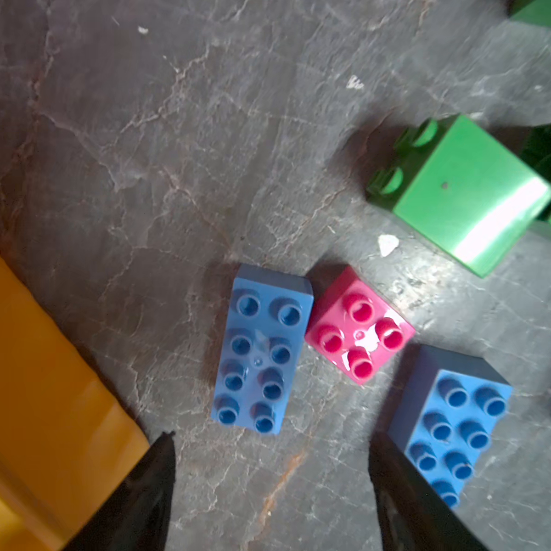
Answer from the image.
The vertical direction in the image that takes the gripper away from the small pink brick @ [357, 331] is down.
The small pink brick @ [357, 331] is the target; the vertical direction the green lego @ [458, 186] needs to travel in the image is down.
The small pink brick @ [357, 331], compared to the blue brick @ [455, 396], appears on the left side in the image.
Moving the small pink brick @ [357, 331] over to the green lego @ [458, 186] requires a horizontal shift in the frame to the right.
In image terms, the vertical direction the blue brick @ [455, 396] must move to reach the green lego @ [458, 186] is up.
